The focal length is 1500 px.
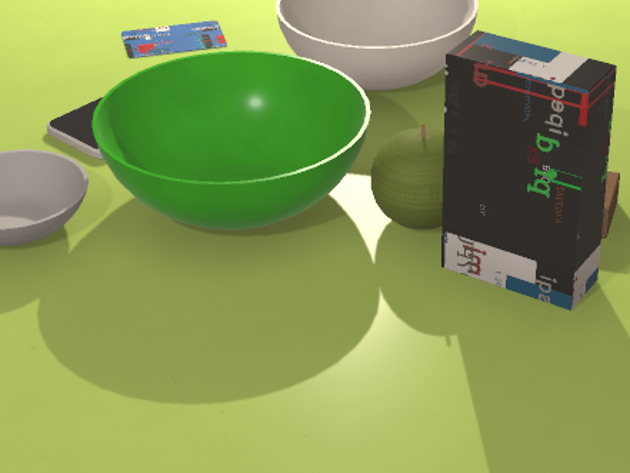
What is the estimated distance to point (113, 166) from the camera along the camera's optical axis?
1010 millimetres

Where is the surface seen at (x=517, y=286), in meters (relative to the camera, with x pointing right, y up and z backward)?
(0.133, -0.033, -0.973)

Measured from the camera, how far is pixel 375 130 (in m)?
1.16

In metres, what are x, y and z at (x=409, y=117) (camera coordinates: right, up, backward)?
(0.075, 0.094, -1.179)

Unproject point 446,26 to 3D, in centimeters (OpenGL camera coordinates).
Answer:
(11.1, 17.8, -125.9)

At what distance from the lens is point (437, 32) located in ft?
4.15

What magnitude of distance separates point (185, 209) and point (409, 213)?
5.95 inches

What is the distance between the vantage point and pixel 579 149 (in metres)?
0.89

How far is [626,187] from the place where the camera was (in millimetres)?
1082

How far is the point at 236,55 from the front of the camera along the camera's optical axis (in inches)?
44.44

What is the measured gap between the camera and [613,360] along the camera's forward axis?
0.91 metres

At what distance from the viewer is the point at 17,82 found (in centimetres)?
124.7

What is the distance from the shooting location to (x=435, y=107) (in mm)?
1192
